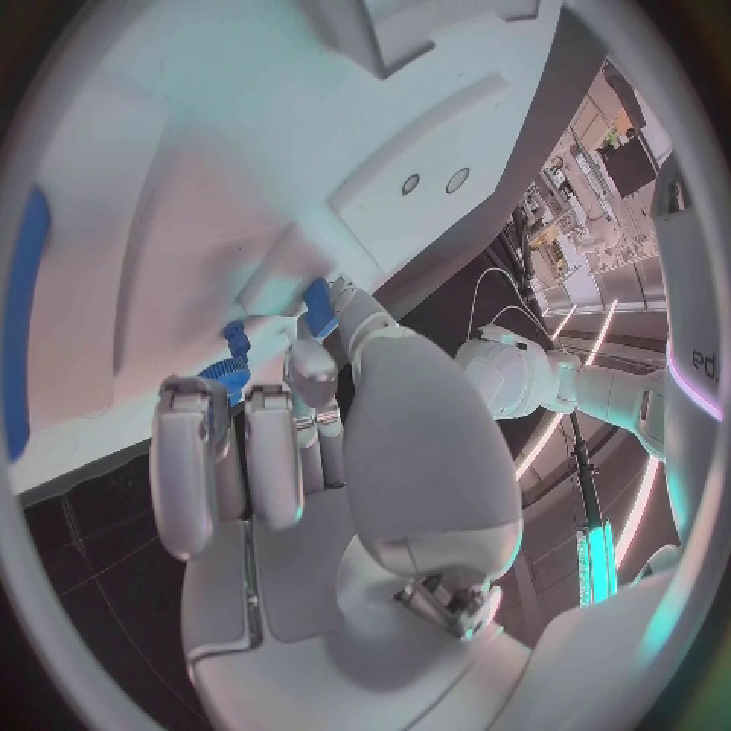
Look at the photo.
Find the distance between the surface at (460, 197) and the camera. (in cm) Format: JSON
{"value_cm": 14.2}

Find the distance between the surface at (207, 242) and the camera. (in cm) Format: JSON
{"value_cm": 6.1}

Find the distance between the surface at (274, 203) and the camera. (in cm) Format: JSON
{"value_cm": 7.0}

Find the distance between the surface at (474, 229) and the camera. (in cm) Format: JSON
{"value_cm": 27.0}

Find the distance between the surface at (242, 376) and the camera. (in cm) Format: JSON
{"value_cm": 15.8}

